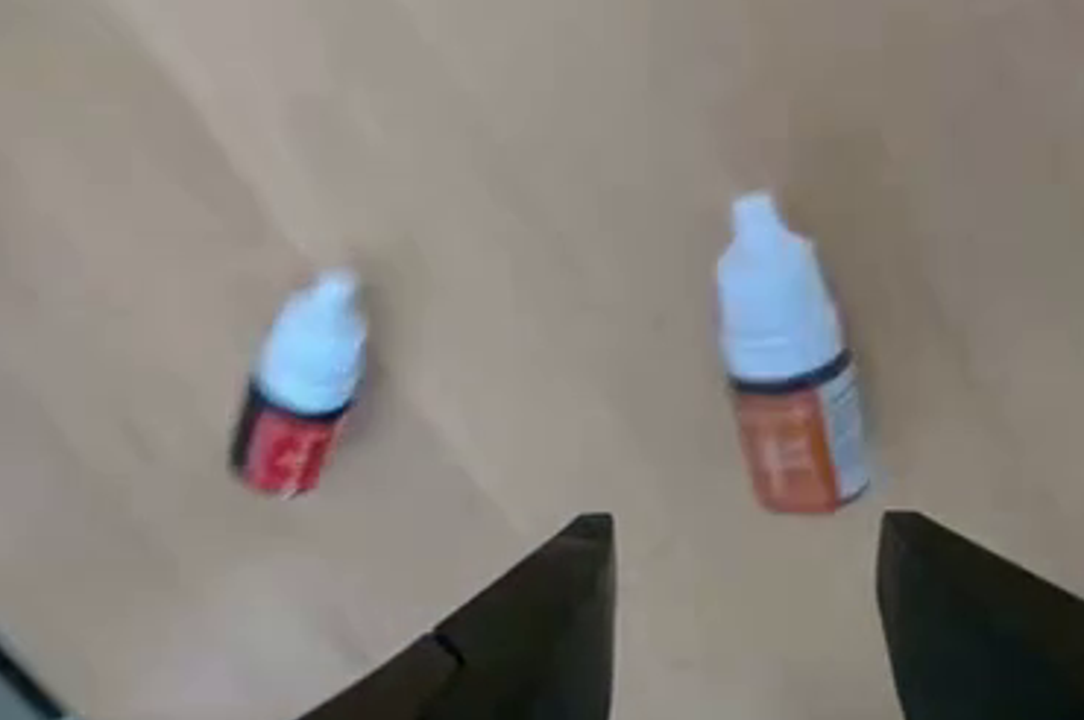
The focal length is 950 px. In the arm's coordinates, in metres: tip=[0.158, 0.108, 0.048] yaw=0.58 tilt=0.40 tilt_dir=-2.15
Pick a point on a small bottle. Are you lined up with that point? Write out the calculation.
Small bottle: pixel (780, 329)
Going straight down, the gripper lands at: (809, 411)
Gap right in the picture ≈ -0.005 m
Gap up in the picture ≈ 0.012 m
Picture right, in the arm's axes = (cos(yaw), sin(yaw)) = (cos(0.58), sin(0.58)) = (0.836, 0.548)
Picture up, in the arm's axes = (-sin(yaw), cos(yaw)) = (-0.548, 0.836)
Move = gap right × picture right + gap up × picture up = -0.005 × (0.836, 0.548) + 0.012 × (-0.548, 0.836) = (-0.011, 0.007) m
Target = tip + move = (0.158, 0.108) + (-0.011, 0.007) = (0.147, 0.115) m
Distance to move = √((-0.011)² + 0.007²) = 0.013 m
Lined up (within 0.02 m)? 0.013 < 0.02, so yes
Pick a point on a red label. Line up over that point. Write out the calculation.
Red label: pixel (291, 443)
Going straight down, the gripper lands at: (809, 411)
Gap right in the picture ≈ -0.095 m
Gap up in the picture ≈ -0.026 m
Picture right, in the arm's axes = (cos(yaw), sin(yaw)) = (cos(0.58), sin(0.58)) = (0.836, 0.548)
Picture up, in the arm's axes = (-sin(yaw), cos(yaw)) = (-0.548, 0.836)
Move = gap right × picture right + gap up × picture up = -0.095 × (0.836, 0.548) + (-0.026) × (-0.548, 0.836) = (-0.065, -0.074) m
Target = tip + move = (0.158, 0.108) + (-0.065, -0.074) = (0.093, 0.034) m
Distance to move = √((-0.065)² + (-0.074)²) = 0.098 m
Already lined up (within 0.02 m)? 0.098 ≥ 0.02, so no
